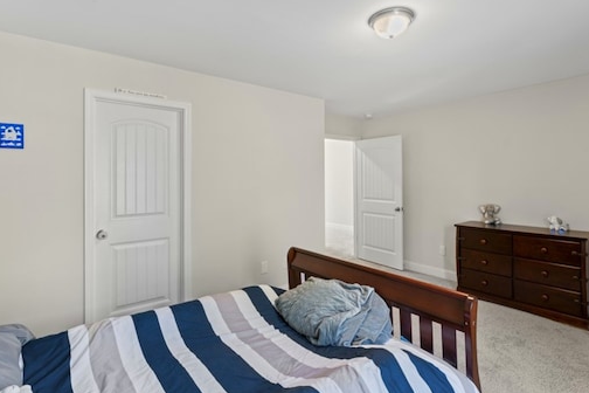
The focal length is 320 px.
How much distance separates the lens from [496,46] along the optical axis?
2243mm

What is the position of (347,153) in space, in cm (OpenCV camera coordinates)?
(125, -100, 731)

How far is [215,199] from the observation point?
3.11 metres

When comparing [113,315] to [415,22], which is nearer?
[415,22]

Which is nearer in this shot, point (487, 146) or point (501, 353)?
point (501, 353)

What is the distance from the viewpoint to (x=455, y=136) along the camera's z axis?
3933 millimetres

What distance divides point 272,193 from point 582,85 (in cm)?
325

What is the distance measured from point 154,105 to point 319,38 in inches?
60.0

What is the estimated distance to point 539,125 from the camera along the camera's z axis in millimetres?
3233

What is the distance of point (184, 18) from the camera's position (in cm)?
193

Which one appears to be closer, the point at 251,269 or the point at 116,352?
the point at 116,352

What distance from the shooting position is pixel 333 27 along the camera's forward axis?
2008 mm

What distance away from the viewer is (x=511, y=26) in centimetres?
194

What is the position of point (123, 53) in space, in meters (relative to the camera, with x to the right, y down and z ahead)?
(-1.33, -1.12, 2.49)

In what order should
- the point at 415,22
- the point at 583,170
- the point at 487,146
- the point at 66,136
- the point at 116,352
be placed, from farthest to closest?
the point at 487,146, the point at 583,170, the point at 66,136, the point at 415,22, the point at 116,352

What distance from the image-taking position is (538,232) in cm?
302

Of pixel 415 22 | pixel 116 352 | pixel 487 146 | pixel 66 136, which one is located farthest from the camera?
pixel 487 146

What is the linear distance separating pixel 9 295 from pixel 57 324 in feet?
1.22

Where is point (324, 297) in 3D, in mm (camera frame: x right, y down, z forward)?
(157, 510, 1658)

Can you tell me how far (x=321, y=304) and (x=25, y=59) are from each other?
255 centimetres

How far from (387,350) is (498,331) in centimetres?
200

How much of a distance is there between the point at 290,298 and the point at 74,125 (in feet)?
6.67

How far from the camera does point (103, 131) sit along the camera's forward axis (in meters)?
2.56
